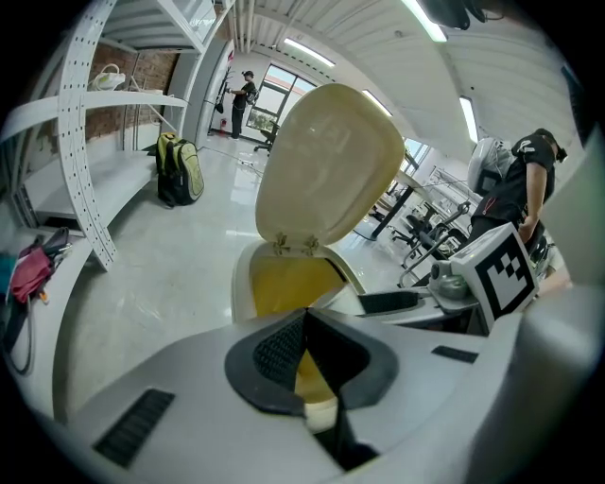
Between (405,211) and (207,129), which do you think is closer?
(207,129)

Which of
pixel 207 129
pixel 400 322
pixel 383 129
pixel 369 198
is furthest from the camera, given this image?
pixel 207 129

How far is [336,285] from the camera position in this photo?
0.902ft

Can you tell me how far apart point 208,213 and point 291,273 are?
2.490 ft

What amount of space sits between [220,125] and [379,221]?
14.754ft

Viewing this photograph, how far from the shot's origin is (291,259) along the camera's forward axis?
9.86 inches

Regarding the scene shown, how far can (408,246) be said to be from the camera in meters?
2.054

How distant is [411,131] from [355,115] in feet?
16.688

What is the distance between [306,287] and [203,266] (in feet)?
1.553

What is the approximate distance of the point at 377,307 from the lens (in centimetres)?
15.0

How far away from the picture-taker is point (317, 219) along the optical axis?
0.775 ft

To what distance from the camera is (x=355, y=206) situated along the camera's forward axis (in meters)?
0.233

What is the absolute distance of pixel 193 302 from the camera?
400mm

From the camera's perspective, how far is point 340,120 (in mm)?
124

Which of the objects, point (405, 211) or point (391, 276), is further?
point (405, 211)

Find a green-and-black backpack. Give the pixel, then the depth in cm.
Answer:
[180, 170], 58.1 cm

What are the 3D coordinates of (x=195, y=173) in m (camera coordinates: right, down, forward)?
(-0.653, -0.415, 0.689)

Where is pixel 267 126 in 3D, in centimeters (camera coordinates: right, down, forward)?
(-108.8, -342.0, 345.8)
